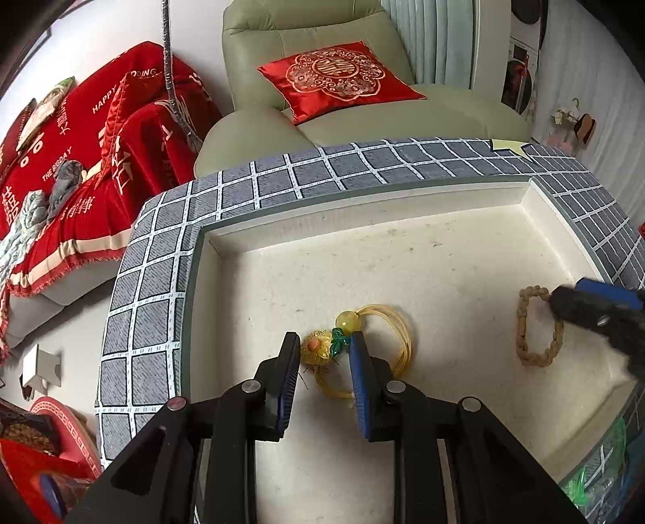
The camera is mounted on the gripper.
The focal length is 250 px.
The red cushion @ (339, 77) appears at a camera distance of 56 cm.
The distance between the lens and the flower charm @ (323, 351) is 13 cm.
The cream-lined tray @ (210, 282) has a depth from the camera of 15 cm.
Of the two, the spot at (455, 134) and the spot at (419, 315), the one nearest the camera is the spot at (419, 315).
